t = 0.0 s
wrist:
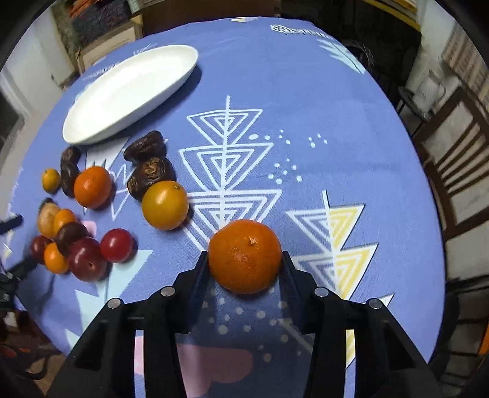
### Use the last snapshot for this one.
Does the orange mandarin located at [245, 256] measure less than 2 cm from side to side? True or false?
False.

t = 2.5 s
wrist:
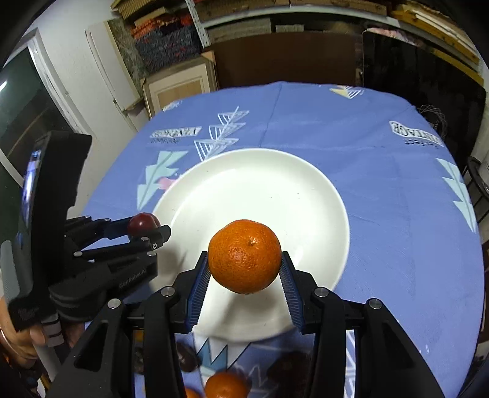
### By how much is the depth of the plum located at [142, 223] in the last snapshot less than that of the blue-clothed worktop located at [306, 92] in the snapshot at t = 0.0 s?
3.1 cm.

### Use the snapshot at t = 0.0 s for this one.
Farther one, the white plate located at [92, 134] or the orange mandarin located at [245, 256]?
The white plate.

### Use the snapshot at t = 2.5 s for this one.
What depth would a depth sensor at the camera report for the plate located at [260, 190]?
26.7 cm.

